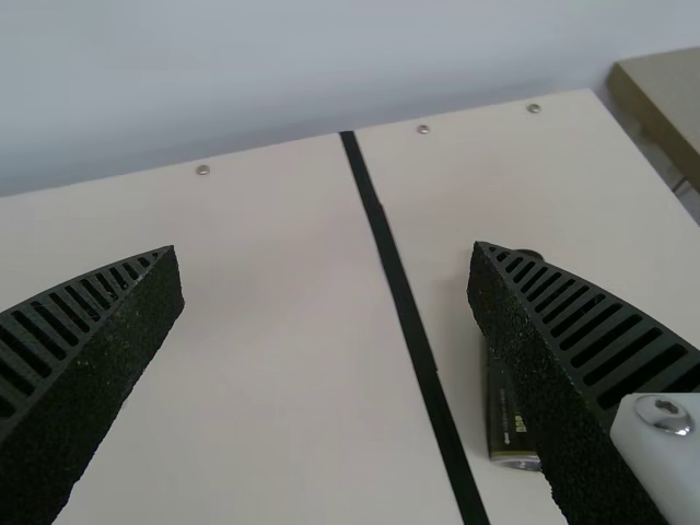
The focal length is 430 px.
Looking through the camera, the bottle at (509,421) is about 318mm away.
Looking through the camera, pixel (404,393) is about 355mm away.
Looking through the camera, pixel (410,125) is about 513mm away.
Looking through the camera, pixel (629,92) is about 576mm away.
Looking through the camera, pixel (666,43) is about 586mm away.
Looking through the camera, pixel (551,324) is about 82mm away.
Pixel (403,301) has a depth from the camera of 395mm.
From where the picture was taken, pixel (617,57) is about 587mm away.
